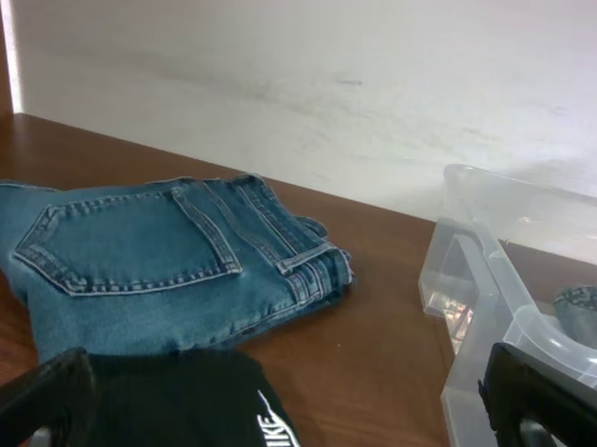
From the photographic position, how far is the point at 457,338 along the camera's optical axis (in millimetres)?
380

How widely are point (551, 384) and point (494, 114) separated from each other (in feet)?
1.799

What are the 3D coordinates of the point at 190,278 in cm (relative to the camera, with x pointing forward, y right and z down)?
(30.9, -8.3, 4.3)

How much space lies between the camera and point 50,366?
80 millimetres

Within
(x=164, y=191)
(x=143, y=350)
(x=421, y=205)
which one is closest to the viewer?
(x=143, y=350)

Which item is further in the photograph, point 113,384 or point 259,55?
point 259,55

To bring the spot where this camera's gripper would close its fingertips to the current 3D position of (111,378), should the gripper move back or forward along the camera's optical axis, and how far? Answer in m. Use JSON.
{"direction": "forward", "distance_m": 0.147}

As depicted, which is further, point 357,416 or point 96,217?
point 96,217

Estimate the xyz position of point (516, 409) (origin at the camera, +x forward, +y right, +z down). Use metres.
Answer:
(0.084, 0.045, 0.039)

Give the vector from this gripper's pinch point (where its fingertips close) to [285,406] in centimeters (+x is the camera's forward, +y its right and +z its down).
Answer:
(19.4, -0.7, 9.8)

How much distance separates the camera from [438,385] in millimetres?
336

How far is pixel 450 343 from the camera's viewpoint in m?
0.386

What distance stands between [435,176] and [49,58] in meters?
0.622

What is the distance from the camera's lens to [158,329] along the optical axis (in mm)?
273

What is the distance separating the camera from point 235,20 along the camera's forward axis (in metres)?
0.552

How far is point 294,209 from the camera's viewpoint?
1.851 ft

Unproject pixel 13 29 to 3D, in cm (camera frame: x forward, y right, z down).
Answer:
(61.0, -43.9, -30.0)

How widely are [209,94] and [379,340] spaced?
43.3cm

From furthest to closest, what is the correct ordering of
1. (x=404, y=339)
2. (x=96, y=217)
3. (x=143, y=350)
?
(x=404, y=339) > (x=96, y=217) > (x=143, y=350)

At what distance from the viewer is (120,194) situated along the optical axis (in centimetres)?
37.7

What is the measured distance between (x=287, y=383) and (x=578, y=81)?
20.23 inches

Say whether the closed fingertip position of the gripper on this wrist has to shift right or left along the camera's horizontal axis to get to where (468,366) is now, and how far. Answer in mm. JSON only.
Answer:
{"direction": "right", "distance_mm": 135}

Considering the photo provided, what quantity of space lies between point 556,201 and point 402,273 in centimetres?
17.5

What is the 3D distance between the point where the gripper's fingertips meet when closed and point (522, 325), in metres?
0.176

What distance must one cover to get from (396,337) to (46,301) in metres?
0.287

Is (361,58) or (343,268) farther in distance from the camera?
(361,58)

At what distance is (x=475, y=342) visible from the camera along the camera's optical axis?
0.301m
